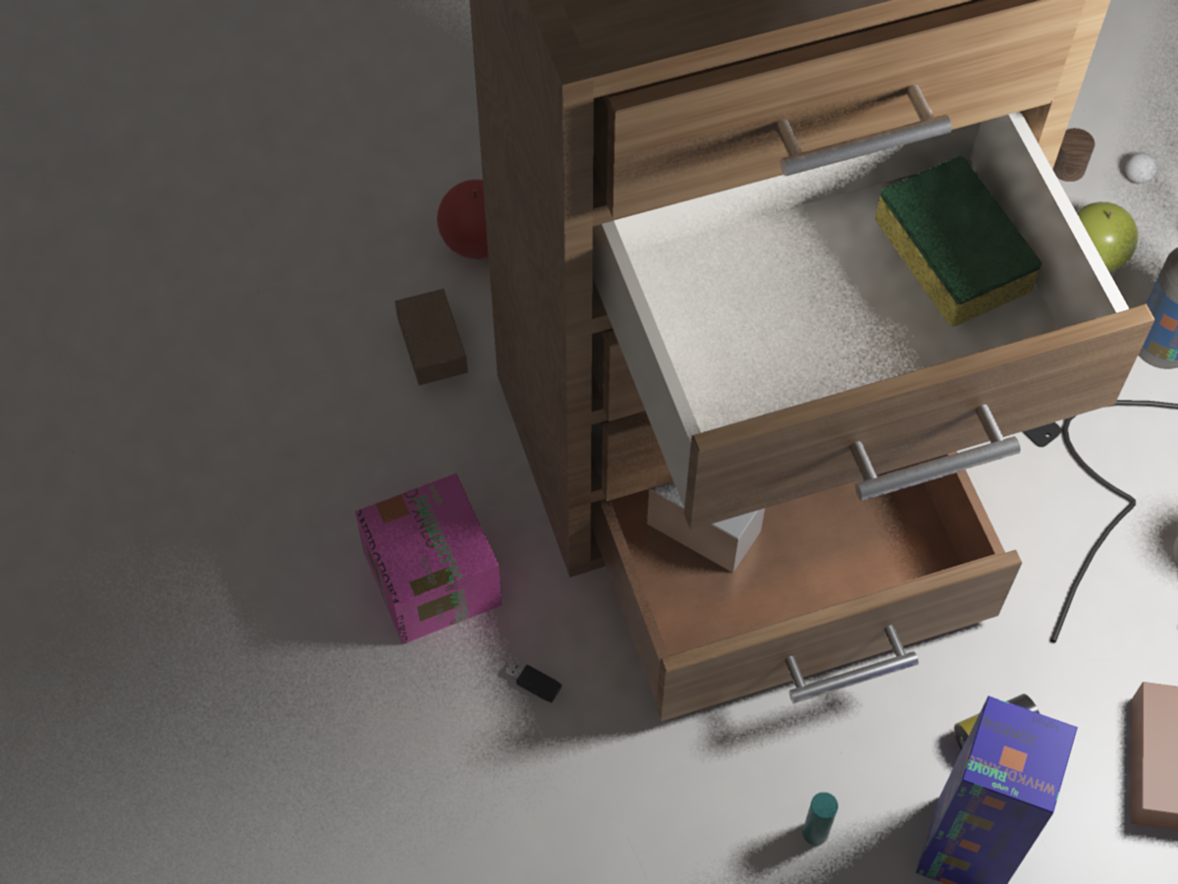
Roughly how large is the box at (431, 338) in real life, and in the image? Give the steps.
True size ~ 8.0 cm
Edges: (418, 294), (444, 379)
Size in pixels = sqrt((444 - 418)**2 + (379 - 294)**2) = 89 px
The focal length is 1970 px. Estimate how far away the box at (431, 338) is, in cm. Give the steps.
Depth = focal length * true size / size in pixels = 1970 * 8.0 / 89 = 177.1 cm
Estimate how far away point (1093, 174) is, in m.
1.823
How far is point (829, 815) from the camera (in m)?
1.456
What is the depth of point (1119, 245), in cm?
172.5
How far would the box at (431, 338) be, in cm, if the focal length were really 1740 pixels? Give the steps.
Depth = focal length * true size / size in pixels = 1740 * 8.0 / 89 = 156.4 cm
